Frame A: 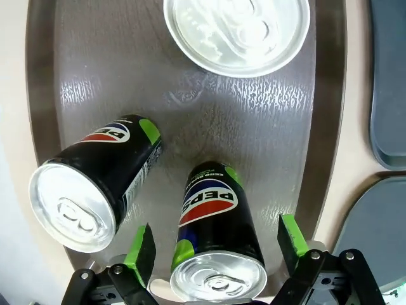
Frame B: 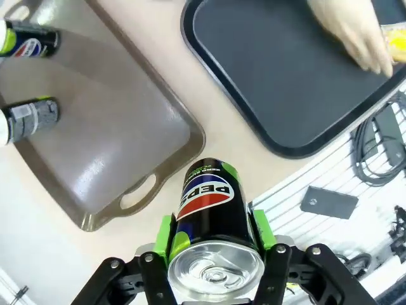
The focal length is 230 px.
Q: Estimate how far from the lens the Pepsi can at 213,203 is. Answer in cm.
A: Approximately 13.5 centimeters
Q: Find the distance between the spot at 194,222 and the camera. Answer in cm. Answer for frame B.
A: Approximately 12.2 centimeters
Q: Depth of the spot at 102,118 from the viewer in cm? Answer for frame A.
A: Approximately 20.0 centimeters
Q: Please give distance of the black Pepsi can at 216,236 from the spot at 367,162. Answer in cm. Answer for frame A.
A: Approximately 20.8 centimeters
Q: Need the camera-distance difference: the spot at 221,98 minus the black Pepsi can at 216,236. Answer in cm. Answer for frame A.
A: Approximately 8.3 centimeters
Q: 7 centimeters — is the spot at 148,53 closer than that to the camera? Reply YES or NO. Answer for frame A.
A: NO
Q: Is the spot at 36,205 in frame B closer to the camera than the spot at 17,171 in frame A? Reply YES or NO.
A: NO
